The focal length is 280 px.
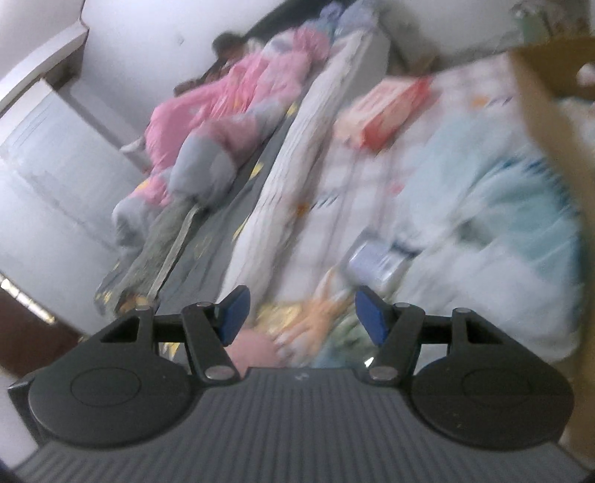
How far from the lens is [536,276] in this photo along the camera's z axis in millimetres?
118

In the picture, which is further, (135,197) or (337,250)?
(135,197)

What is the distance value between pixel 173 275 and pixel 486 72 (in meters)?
0.841

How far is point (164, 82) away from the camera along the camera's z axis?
243.0 cm

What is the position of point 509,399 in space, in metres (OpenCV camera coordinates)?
(0.044, 0.036, 0.038)

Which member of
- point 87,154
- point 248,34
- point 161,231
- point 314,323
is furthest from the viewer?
point 87,154

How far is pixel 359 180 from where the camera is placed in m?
0.471

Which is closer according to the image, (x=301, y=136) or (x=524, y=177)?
(x=524, y=177)

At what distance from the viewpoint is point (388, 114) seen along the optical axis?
1.495ft

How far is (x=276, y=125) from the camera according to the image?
790 millimetres

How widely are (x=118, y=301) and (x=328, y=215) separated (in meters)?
0.599

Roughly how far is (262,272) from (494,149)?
0.362 meters

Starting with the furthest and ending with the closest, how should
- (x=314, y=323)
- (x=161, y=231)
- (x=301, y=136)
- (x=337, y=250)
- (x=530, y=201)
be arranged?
(x=161, y=231), (x=301, y=136), (x=337, y=250), (x=314, y=323), (x=530, y=201)

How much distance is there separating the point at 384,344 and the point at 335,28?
5.483ft

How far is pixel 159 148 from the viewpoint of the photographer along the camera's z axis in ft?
3.449

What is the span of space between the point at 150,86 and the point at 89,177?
1226mm

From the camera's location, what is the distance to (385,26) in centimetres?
136.5

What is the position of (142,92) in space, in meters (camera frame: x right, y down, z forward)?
(-1.909, -1.629, 2.617)

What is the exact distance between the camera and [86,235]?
2149 millimetres

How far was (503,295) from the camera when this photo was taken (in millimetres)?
135

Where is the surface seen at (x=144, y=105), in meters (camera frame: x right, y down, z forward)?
(-1.959, -1.538, 2.805)

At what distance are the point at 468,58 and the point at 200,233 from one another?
169.6 cm

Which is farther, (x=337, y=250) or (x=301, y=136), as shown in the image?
(x=301, y=136)
